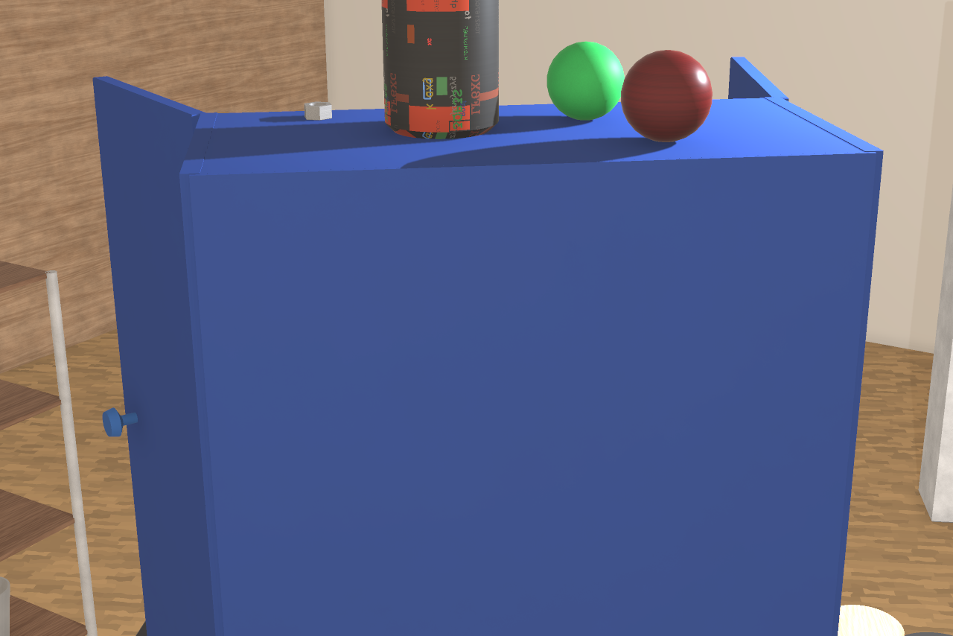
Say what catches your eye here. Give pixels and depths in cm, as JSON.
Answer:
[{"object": "ball", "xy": [585, 80], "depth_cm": 96.5}]

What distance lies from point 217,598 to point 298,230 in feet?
0.89

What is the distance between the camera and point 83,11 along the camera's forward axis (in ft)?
14.61

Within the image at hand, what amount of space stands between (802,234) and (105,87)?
621 mm

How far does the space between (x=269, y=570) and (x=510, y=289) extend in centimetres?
25.7

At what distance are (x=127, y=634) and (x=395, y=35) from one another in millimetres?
2319

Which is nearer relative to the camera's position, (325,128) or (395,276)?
(395,276)

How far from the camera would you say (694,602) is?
38.79 inches

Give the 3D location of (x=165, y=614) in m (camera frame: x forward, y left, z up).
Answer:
(1.320, 0.302, -0.288)

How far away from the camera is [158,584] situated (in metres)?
1.32

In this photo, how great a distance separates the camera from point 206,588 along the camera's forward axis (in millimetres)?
1205

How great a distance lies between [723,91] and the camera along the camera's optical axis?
15.365ft

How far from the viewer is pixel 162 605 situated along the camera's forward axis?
1323 millimetres

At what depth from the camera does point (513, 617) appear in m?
0.97

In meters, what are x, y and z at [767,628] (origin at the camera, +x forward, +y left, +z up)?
(1.000, -0.214, -0.228)

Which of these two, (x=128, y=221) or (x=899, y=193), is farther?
(x=899, y=193)

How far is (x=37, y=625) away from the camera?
2540 mm

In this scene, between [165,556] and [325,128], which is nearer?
[325,128]
